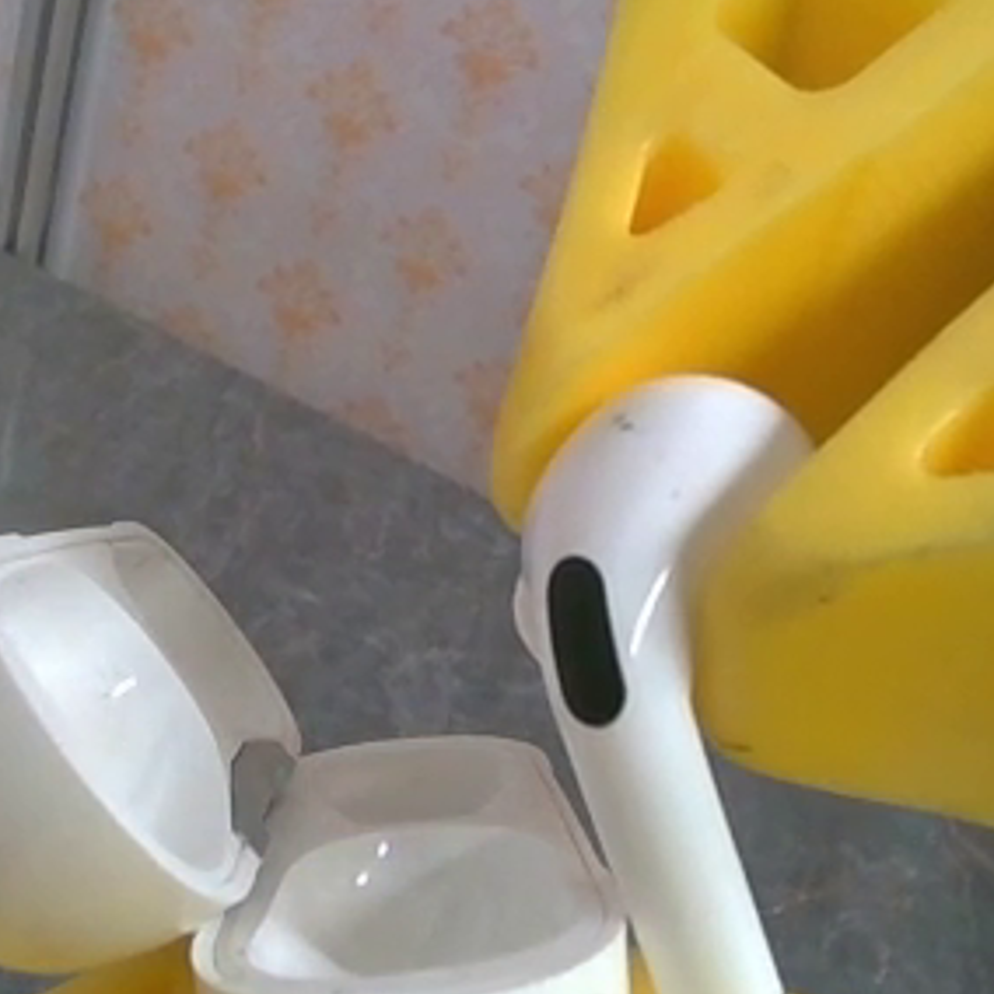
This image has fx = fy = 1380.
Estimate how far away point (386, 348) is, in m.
0.836
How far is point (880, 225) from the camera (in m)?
0.076
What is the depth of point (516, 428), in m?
0.074
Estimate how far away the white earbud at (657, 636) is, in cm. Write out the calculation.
True span ≈ 2.8 cm
Edges: (641, 949), (670, 383)
Span in the image = √((670 − 641)² + (949 − 383)²) = 567 px
Distance from the camera = focal length × true span / span in the image = 1380 × 2.8 / 567 = 6.8 cm
